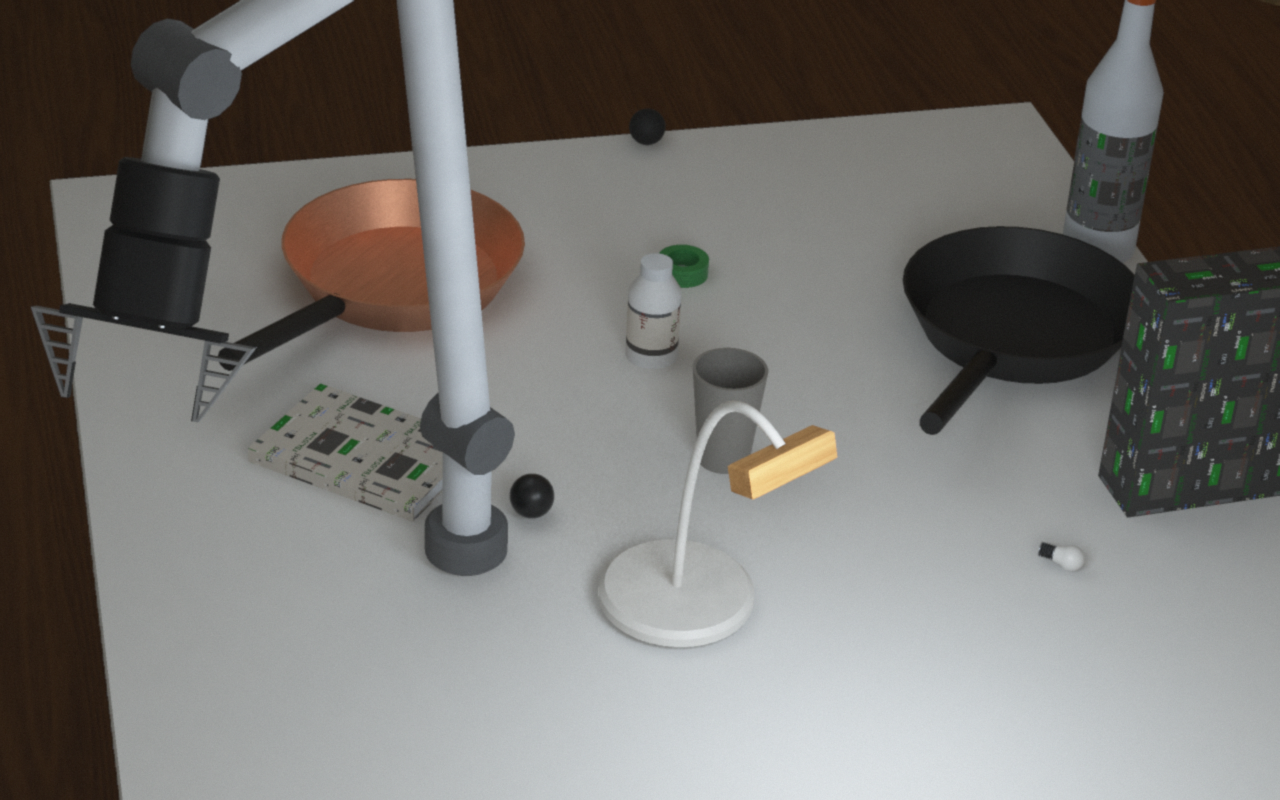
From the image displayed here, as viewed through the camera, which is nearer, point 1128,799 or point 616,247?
point 1128,799

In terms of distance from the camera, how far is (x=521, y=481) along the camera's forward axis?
7.510ft

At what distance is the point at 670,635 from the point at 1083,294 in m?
0.70

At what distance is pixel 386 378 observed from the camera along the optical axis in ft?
8.11

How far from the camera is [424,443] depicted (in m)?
2.37

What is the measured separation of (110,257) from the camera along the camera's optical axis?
1874mm

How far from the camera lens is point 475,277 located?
207.9 cm

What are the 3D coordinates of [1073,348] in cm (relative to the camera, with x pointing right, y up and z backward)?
(42.4, 5.0, -256.1)

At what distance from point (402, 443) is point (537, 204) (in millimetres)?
465

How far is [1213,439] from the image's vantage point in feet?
7.61

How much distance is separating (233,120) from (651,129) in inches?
64.30

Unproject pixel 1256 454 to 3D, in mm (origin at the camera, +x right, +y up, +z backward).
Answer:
(552, -49, -2346)

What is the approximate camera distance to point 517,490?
7.502ft

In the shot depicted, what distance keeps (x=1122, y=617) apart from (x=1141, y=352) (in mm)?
232

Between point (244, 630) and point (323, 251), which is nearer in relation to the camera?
point (244, 630)

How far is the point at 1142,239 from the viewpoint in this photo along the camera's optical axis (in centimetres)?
412.9
